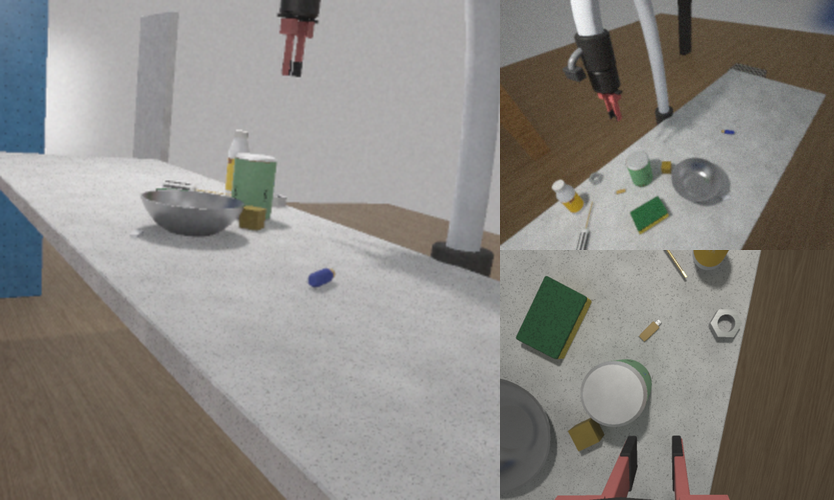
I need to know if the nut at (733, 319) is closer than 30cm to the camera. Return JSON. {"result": false}
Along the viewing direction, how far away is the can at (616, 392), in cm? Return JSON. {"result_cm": 29.2}
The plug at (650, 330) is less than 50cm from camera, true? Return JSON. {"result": true}
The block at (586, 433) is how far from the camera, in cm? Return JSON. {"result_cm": 37.4}
